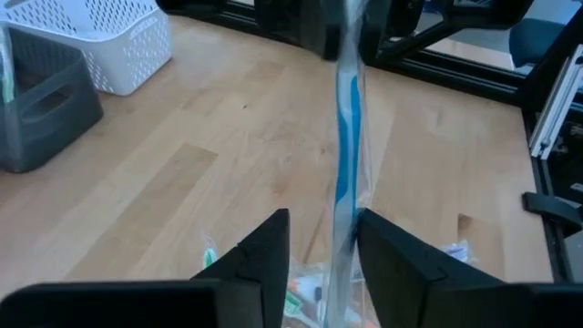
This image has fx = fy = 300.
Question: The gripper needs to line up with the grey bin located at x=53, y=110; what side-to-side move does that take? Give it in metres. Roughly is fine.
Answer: left 0.27

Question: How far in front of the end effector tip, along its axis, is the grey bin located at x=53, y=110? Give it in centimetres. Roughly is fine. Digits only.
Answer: 21

